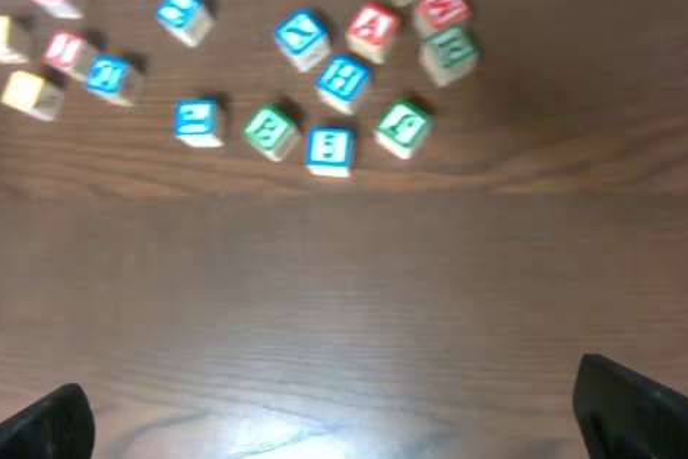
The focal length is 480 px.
Assess: does a 0.17 m forward motion of the gripper leave the fingertips short of the blue-topped block @ (329, 157)?
yes
Left or right in the image: which way should the yellow block @ (24, 84) be moved to line up with the gripper?
right
In the photo, compared with the yellow block @ (24, 84), is the blue-topped block @ (329, 157) down or up?
down
If the gripper travels 0.5 m the way it's pointing, do its fingertips stop short of the point level with the yellow block @ (24, 84)?
no
Where the blue-topped block @ (329, 157) is the reference, is the yellow block @ (24, 84) right or left of it in the photo?
left
